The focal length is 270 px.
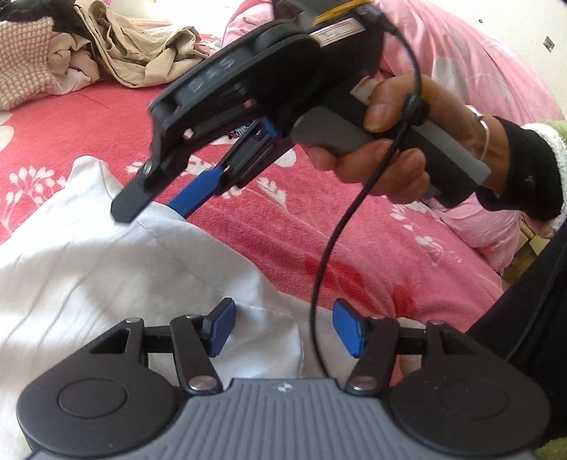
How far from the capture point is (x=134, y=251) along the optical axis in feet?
0.467

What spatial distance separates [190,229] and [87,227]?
0.229 ft

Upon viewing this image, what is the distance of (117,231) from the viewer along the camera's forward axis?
14.6 cm

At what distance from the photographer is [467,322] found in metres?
0.302

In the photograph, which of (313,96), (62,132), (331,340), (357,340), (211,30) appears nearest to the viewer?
(357,340)

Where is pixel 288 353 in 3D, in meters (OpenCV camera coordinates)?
(0.003, 0.071, 0.147)

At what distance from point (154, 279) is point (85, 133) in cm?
26.8

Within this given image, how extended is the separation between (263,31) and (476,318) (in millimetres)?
429

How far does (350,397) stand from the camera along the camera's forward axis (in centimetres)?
5.4

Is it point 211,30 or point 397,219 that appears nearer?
point 397,219

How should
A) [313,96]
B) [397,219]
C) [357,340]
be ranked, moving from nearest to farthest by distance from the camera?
[357,340]
[313,96]
[397,219]

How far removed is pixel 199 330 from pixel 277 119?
0.377ft

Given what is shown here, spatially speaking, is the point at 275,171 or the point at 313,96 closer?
the point at 313,96

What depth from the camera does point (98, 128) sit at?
284mm

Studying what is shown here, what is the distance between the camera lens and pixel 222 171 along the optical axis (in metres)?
0.191

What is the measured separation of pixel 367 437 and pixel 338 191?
35.9 cm

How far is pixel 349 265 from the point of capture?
0.907 feet

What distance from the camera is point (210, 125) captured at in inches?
4.63

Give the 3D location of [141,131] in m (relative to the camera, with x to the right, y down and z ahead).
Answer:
(-0.189, -0.133, 0.313)

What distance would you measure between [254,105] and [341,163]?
61 mm

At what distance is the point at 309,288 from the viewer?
23.3 cm

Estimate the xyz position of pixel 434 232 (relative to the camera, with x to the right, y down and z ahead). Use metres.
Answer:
(0.259, 0.003, 0.418)
